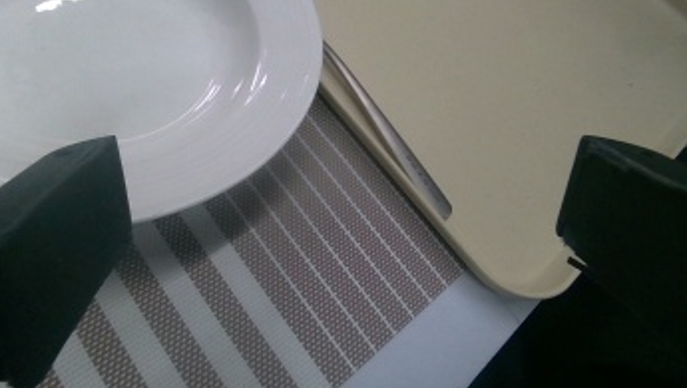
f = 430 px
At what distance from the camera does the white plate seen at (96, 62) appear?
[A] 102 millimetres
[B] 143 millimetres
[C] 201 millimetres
C
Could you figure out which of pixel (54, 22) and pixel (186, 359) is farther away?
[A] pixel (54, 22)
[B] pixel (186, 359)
A
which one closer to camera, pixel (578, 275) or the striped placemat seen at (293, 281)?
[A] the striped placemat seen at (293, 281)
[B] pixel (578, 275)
A
